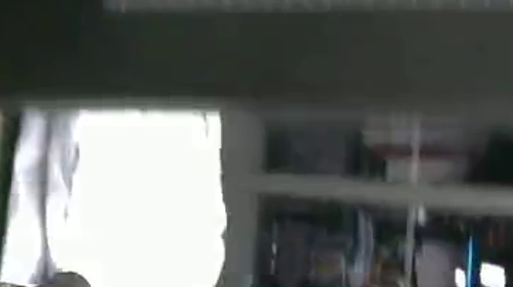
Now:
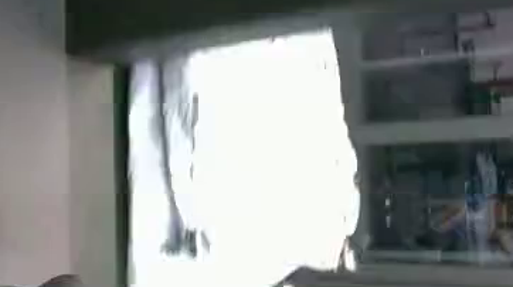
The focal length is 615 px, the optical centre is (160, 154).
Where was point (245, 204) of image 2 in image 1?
[115, 251]
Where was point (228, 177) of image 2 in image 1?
[102, 225]
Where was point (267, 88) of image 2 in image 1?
[149, 146]
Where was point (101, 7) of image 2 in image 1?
out of view
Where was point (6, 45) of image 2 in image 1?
out of view
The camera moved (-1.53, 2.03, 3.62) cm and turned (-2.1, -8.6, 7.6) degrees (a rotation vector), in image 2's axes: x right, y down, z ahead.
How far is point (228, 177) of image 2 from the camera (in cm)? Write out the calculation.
Same point in image 1: (102, 225)
Lens distortion: small
With the camera's turn undone = (102, 225) rotated by (2.1, 8.6, -7.6) degrees = (203, 203)
Parallax in y = 203 - 177 = 26 px
Pixels from centre = 203 - 154 = 49 px
Depth = (focal length * move down - pixels from centre * move ahead) / parallax = (615 * 2.03 - 49 * 3.62) / 26 = (1248.45 - 177.38) / 26 = 1071.07 / 26 = 41.2 cm
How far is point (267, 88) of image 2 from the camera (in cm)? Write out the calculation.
Same point in image 1: (149, 146)
Lens distortion: small
With the camera's turn undone = (149, 146) rotated by (2.1, 8.6, -7.6) degrees = (239, 119)
Parallax in y = 119 - 88 = 31 px
Pixels from centre = 119 - 154 = -35 px
Depth = (focal length * move down - pixels from centre * move ahead) / parallax = (615 * 2.03 - (-35) * 3.62) / 31 = (1248.45 - (-126.7)) / 31 = 1375.15 / 31 = 44.4 cm
